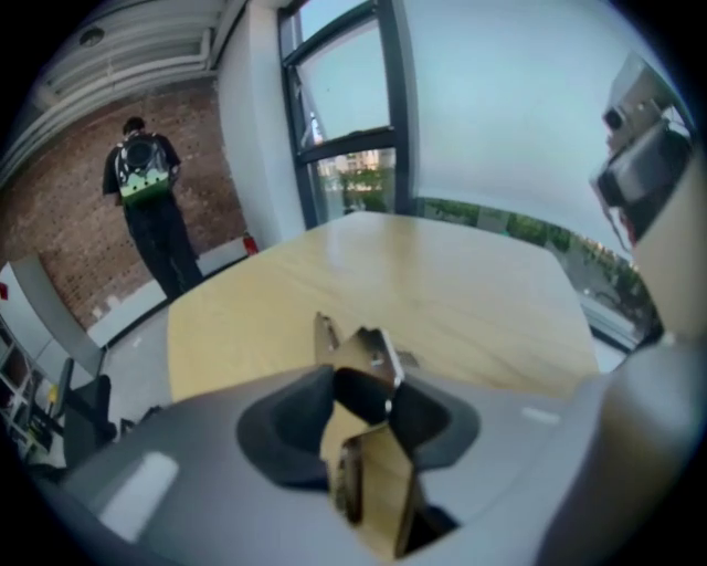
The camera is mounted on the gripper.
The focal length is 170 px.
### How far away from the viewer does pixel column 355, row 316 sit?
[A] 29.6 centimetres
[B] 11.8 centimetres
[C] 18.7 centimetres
[C] 18.7 centimetres

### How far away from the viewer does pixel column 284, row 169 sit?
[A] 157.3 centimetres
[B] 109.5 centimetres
[B] 109.5 centimetres

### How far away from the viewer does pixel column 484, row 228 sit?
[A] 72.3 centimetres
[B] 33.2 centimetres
[A] 72.3 centimetres

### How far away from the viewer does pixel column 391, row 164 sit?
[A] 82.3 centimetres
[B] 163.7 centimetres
[A] 82.3 centimetres

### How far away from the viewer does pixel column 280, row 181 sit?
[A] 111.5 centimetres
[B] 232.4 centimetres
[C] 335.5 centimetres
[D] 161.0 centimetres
[A] 111.5 centimetres

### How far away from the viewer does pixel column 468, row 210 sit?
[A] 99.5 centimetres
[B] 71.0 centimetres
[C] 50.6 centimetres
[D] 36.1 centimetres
[B] 71.0 centimetres

